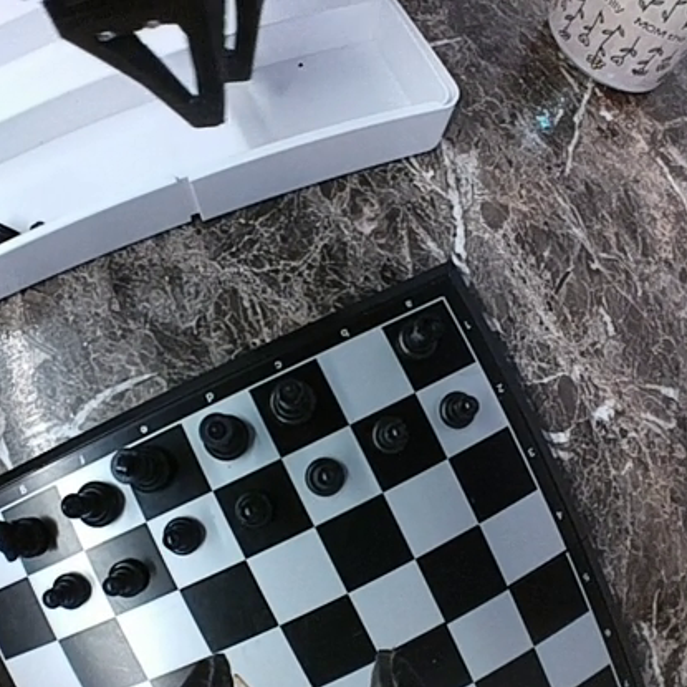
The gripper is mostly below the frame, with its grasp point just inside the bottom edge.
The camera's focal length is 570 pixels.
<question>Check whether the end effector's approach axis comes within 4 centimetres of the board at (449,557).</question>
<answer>No</answer>
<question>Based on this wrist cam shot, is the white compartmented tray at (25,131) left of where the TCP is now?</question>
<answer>Yes</answer>
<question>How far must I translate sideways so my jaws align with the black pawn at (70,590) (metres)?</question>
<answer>0.097 metres left</answer>
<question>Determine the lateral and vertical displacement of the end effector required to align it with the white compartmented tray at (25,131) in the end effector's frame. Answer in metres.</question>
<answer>0.146 metres left and 0.104 metres up</answer>
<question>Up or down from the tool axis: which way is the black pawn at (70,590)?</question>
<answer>Down</answer>
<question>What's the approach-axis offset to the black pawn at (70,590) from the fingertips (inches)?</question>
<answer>3.8 inches</answer>
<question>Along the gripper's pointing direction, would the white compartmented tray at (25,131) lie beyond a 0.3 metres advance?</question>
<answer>No</answer>
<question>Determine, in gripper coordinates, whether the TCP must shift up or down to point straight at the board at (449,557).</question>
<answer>Down</answer>
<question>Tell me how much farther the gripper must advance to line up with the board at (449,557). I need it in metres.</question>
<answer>0.115 metres</answer>
